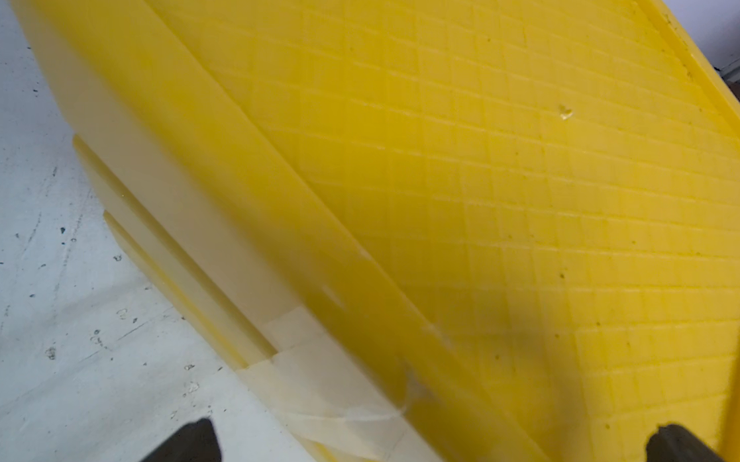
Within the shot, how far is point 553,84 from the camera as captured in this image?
0.132 metres

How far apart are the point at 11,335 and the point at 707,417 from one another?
311 millimetres

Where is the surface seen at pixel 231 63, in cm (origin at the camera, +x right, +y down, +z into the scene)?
(-2.8, -3.3, 9.5)

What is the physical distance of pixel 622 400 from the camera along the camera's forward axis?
0.110 meters

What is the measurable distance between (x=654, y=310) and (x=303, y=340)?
0.327 feet

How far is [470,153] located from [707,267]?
0.096 m

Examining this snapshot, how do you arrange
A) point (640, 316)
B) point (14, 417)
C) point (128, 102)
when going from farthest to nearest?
point (14, 417) > point (640, 316) > point (128, 102)

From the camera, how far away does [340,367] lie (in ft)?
0.322

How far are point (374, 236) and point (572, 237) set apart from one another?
0.194 feet

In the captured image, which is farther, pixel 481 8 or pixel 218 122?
pixel 481 8

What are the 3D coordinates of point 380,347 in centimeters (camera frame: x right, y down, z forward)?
(0.3, 2.0, 8.8)

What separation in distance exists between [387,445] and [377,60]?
0.288 ft

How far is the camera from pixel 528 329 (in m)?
0.106

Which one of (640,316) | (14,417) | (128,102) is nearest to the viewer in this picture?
(128,102)

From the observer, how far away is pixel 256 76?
0.317 feet

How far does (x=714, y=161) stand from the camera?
6.11 inches

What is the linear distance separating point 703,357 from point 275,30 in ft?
0.482

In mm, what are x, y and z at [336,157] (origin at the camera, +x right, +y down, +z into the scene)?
(-7, -15, 99)

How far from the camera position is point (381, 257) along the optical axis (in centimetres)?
9.7

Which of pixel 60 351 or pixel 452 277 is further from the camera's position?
pixel 60 351

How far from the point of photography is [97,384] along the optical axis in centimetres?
26.9

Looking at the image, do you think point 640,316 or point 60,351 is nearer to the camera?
point 640,316

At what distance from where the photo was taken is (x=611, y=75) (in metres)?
0.144
